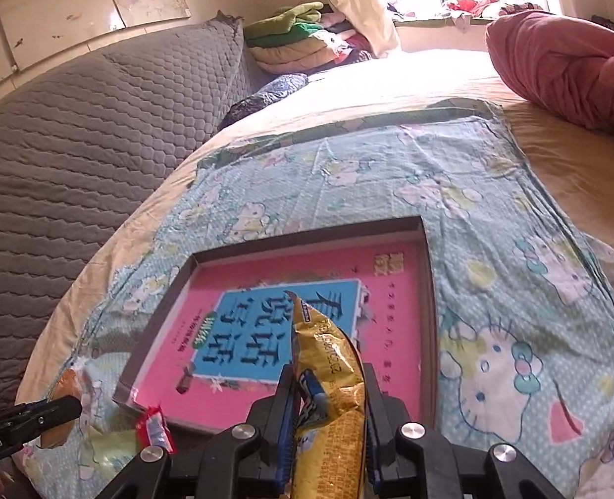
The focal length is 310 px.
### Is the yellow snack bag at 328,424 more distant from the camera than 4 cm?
Yes.

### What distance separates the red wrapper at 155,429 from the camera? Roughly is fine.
19 cm.

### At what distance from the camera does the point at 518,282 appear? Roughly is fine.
23 cm.

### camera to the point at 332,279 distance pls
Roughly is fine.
31 cm.

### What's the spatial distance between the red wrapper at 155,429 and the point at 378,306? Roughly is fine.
22 cm.

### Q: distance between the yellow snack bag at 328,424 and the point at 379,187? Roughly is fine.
38 cm.

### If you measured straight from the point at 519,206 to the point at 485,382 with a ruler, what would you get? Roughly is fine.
24 cm.

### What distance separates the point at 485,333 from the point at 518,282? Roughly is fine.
7 cm.

